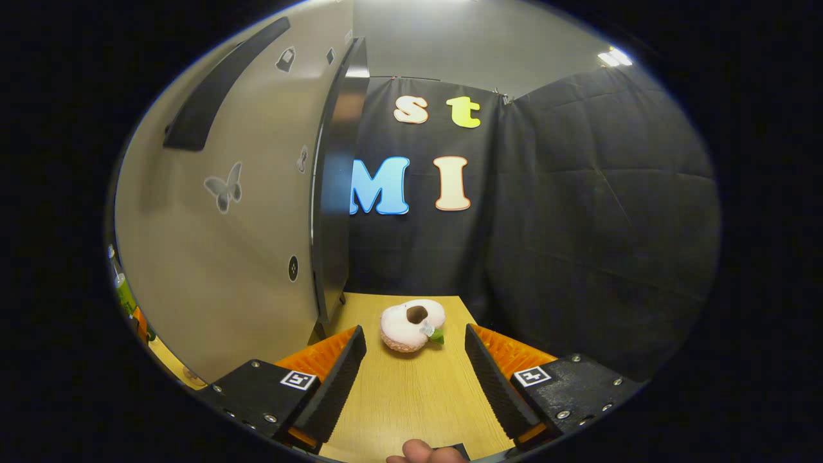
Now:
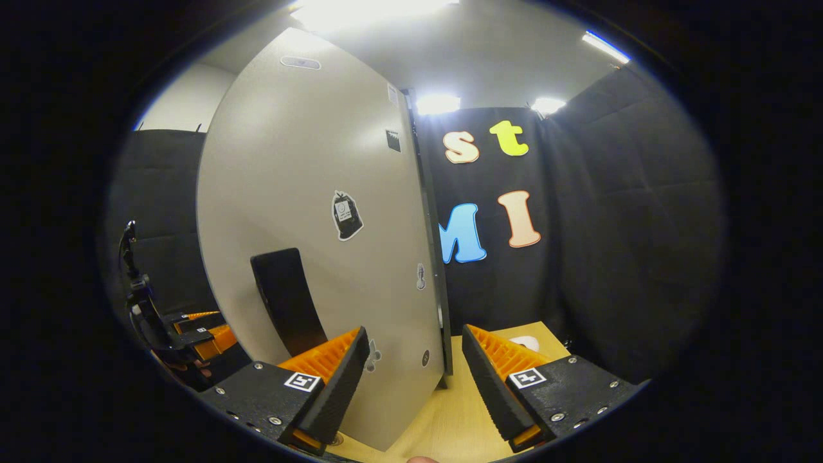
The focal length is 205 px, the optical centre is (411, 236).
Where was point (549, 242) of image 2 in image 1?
[479, 211]
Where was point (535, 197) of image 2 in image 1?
[474, 166]
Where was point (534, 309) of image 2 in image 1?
[452, 280]
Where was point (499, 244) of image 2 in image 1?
[424, 202]
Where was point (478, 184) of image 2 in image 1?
[418, 143]
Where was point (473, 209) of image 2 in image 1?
[405, 163]
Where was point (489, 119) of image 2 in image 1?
[450, 92]
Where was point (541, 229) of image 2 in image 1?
[472, 197]
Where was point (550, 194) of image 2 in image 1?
[490, 166]
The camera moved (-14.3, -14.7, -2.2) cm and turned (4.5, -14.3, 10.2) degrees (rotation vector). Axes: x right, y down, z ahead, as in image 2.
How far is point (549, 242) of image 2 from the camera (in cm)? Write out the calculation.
Match in image 1: (479, 211)
Lens distortion: too large to triangulate
Depth ≈ 73.5 cm
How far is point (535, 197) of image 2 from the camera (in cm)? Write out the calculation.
Match in image 1: (474, 166)
Lens distortion: too large to triangulate
Depth ≈ 76.3 cm
